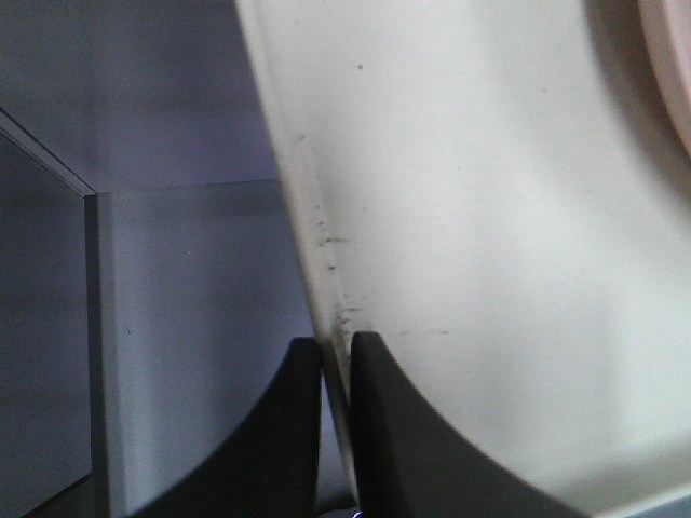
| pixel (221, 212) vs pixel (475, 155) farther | Pixel (221, 212). |
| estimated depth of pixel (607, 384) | 143 mm. |
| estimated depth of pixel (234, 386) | 920 mm. |
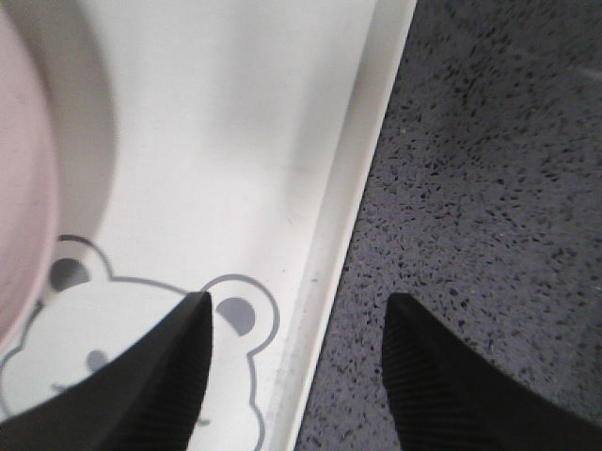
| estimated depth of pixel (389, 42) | 175 mm. |
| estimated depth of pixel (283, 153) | 184 mm. |
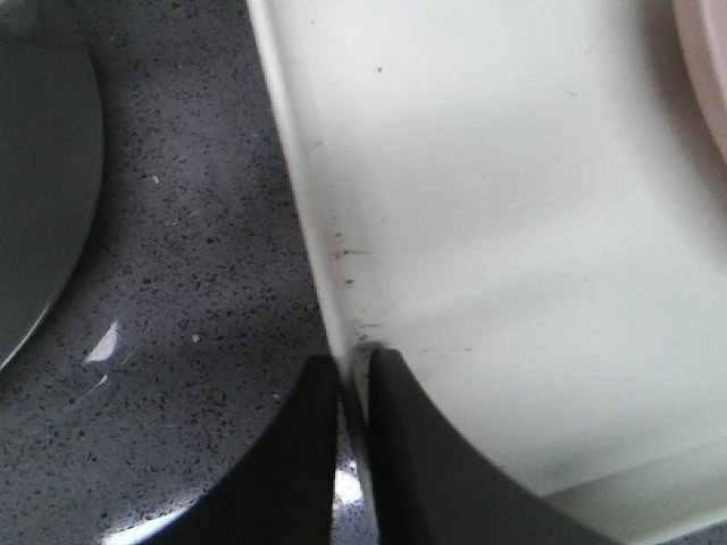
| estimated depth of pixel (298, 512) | 64 mm. |
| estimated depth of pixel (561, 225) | 135 mm. |
